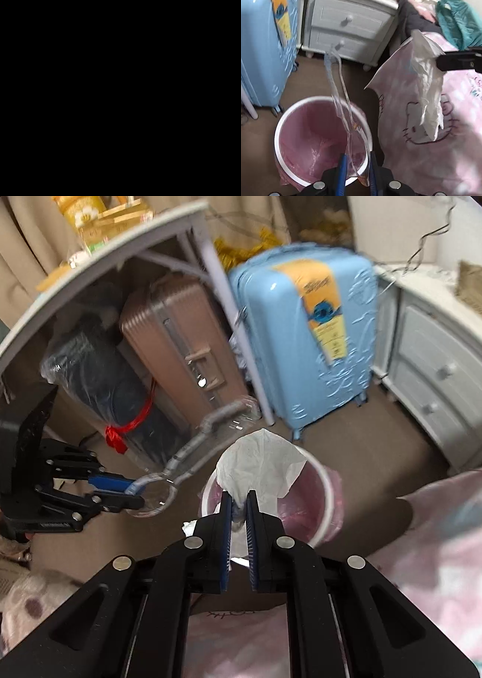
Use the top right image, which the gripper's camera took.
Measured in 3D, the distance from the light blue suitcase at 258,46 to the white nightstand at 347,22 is 46.3cm.
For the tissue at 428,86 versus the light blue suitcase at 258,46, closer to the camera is the tissue.
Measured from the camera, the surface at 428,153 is 28.8cm away.
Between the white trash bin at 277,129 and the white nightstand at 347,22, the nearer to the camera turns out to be the white trash bin.
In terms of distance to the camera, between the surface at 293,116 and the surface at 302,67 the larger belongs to the surface at 302,67.
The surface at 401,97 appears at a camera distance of 44.7cm.
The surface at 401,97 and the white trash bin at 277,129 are 36.9cm apart.
